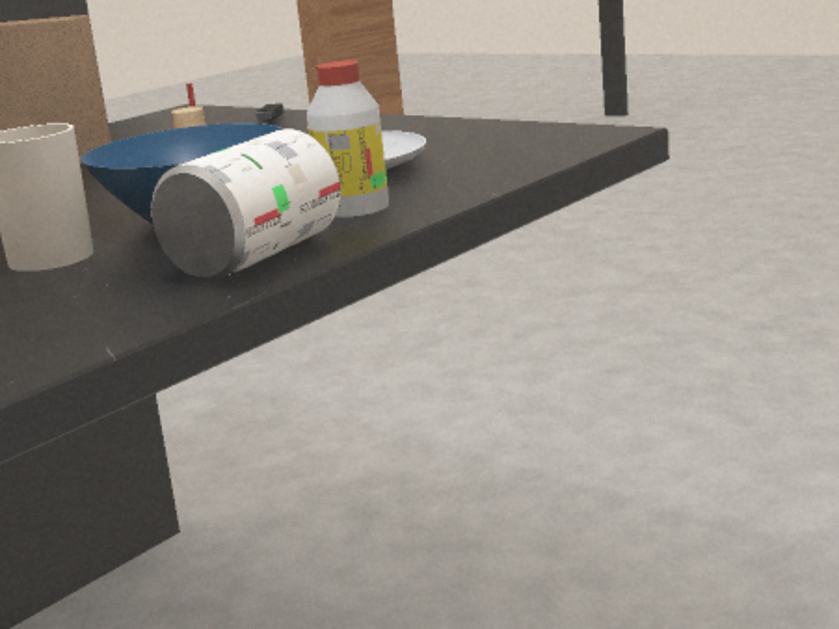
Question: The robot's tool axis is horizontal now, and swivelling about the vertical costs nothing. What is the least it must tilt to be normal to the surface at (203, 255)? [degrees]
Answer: 0

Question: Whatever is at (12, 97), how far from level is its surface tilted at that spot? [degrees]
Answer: 90

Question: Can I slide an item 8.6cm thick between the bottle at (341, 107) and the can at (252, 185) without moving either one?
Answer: no

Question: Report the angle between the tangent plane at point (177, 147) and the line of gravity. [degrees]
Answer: 33

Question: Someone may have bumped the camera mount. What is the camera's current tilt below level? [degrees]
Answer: 19

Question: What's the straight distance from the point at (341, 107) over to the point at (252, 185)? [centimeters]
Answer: 13.8

